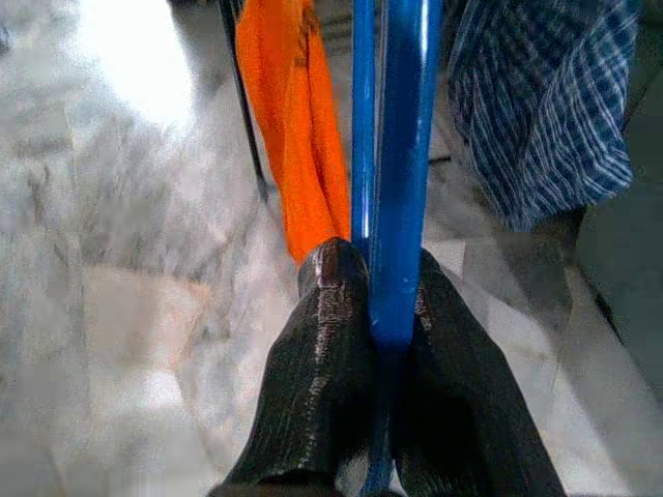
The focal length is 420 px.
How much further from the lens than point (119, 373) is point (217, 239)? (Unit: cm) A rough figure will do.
roughly 18 centimetres

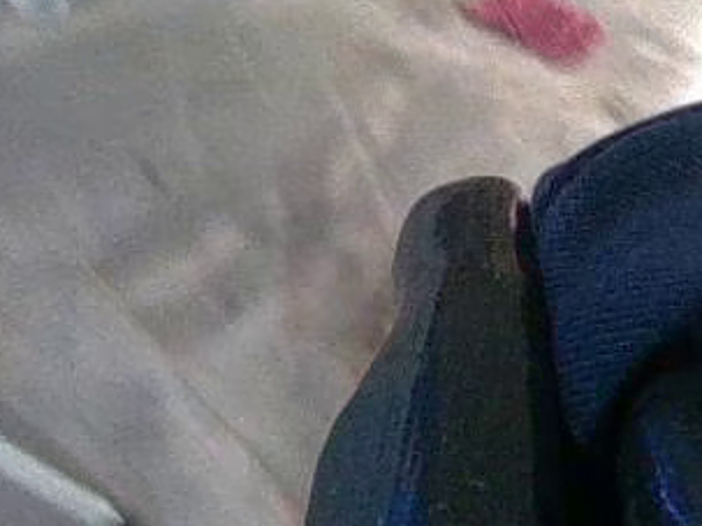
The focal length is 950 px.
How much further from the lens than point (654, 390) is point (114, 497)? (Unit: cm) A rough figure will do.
roughly 92 centimetres

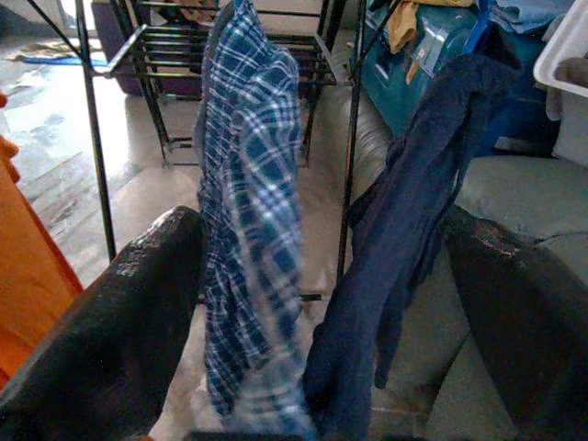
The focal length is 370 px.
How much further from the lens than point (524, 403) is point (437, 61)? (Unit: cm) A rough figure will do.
roughly 56 centimetres

